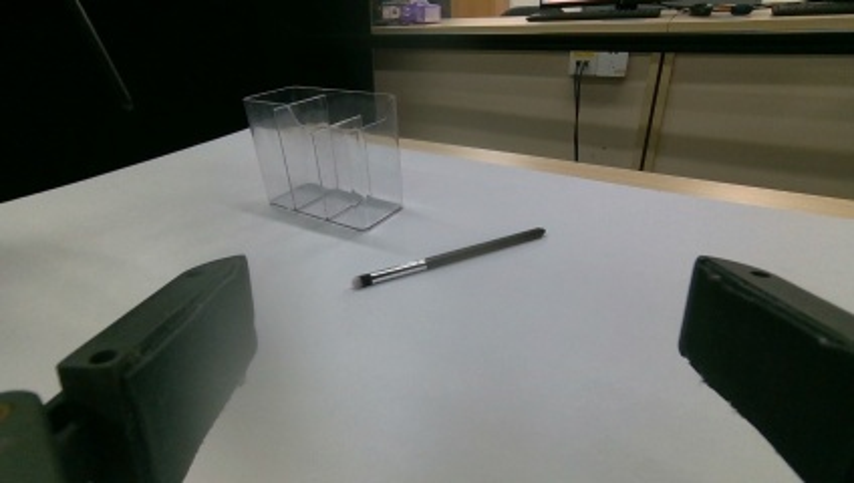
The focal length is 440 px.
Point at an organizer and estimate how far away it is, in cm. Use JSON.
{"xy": [327, 155], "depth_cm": 34.4}
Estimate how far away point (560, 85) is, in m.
1.439
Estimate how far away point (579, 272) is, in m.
0.295
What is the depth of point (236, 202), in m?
0.432
